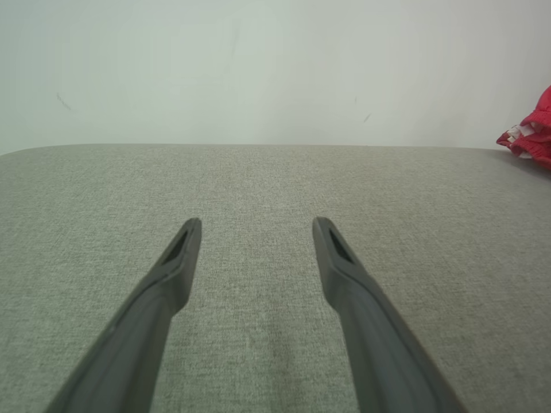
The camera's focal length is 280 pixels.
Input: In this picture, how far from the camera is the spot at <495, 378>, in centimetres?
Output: 14.2 centimetres.
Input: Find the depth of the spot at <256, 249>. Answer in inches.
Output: 7.7 inches.
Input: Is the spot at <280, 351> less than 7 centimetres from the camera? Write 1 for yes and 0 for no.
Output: 0
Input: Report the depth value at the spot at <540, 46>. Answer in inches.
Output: 21.4 inches.
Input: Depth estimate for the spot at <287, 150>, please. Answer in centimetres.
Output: 37.1 centimetres.
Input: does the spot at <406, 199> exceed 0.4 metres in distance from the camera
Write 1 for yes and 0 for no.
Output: 0
